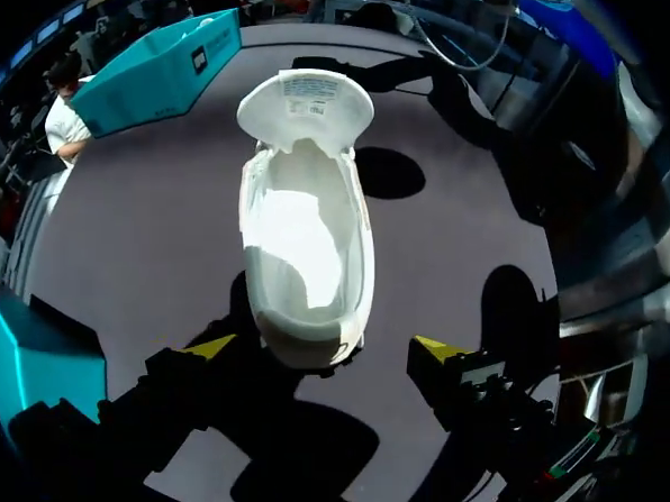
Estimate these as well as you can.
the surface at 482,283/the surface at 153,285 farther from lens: surface at 482,283
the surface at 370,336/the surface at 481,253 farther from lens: surface at 481,253
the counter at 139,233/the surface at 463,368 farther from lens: counter at 139,233
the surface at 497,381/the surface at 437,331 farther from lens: surface at 437,331
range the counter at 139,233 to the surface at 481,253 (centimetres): 43.7
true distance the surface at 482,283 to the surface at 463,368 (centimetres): 23.0
